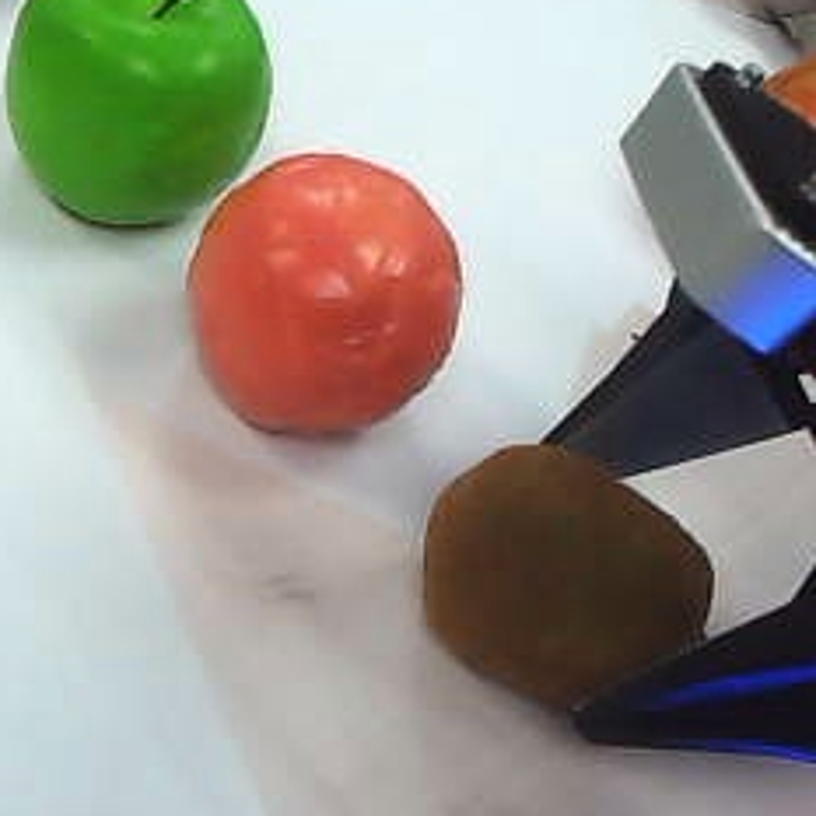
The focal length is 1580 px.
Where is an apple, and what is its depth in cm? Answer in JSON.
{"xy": [138, 85], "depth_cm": 44.9}
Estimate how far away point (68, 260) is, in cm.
47.6
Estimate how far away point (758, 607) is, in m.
0.44
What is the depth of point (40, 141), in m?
0.47
